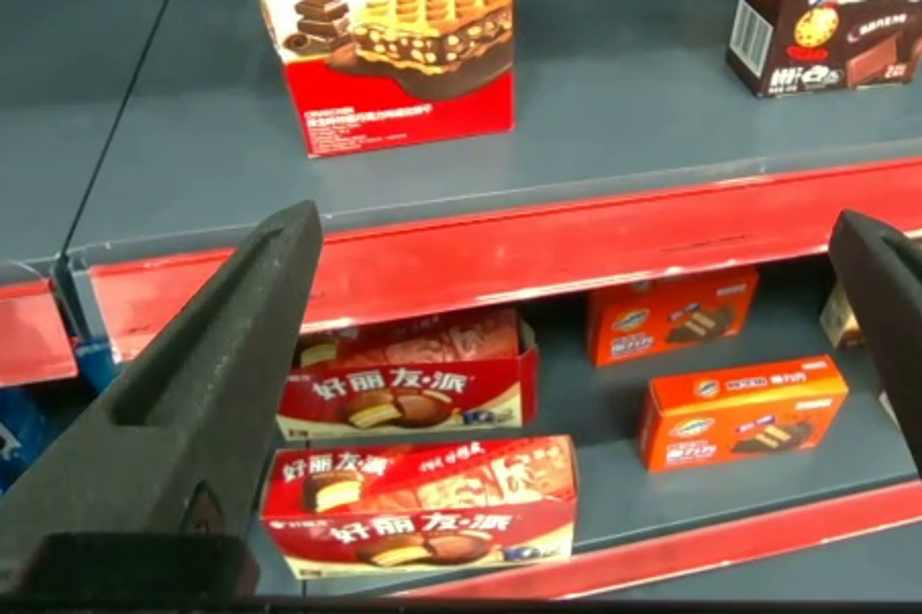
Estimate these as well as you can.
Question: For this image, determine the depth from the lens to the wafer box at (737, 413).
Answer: 22.3 in

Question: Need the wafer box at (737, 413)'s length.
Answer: 7.0 in

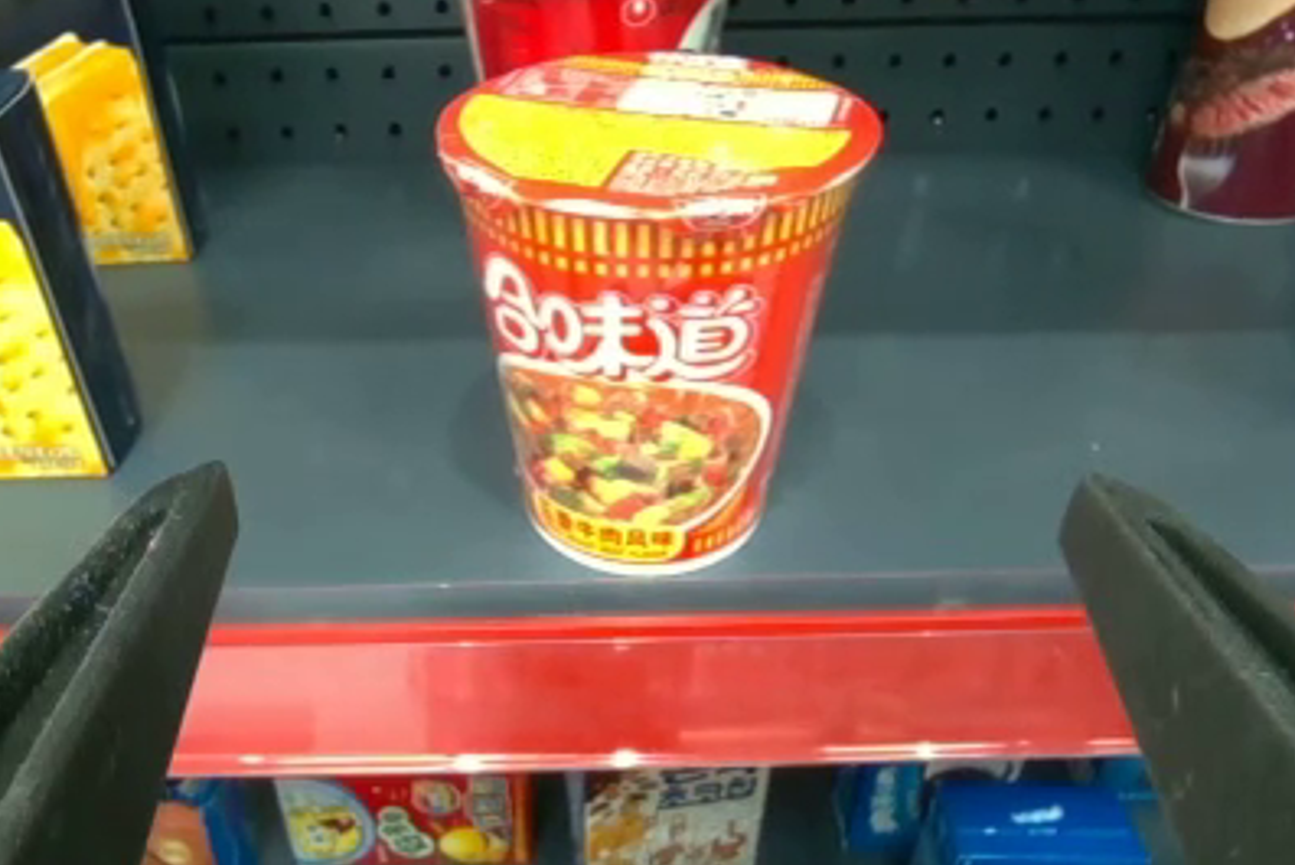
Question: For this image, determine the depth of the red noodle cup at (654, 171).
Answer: 7.8 in

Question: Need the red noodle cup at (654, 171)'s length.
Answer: 4.4 in

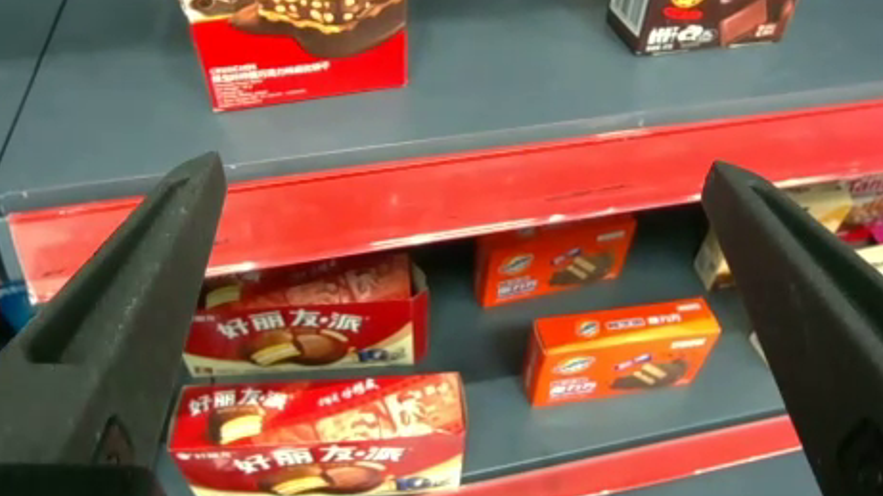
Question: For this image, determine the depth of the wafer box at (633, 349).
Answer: 22.4 in

